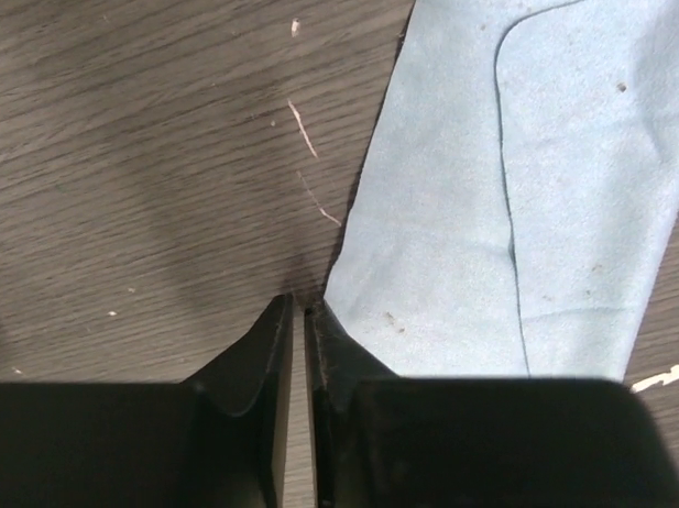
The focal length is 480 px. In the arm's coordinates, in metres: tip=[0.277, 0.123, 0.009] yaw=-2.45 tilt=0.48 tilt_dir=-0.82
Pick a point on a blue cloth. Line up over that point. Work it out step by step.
Blue cloth: pixel (527, 178)
Spot straight below the gripper: (296, 304)
Error right in the picture ≈ 0.065 m
Error up in the picture ≈ 0.041 m
Picture right, in the arm's axes = (cos(yaw), sin(yaw)) = (cos(-2.45), sin(-2.45)) = (-0.770, -0.638)
Picture up, in the arm's axes = (-sin(yaw), cos(yaw)) = (0.638, -0.770)
Move = error right · picture right + error up · picture up = 0.065 · (-0.770, -0.638) + 0.041 · (0.638, -0.770) = (-0.024, -0.073) m
New position = tip + move = (0.277, 0.123) + (-0.024, -0.073) = (0.253, 0.050) m
Length of the move = √((-0.024)² + (-0.073)²) = 0.077 m
Already lined up (within 0.02 m)? 0.077 ≥ 0.02, so no
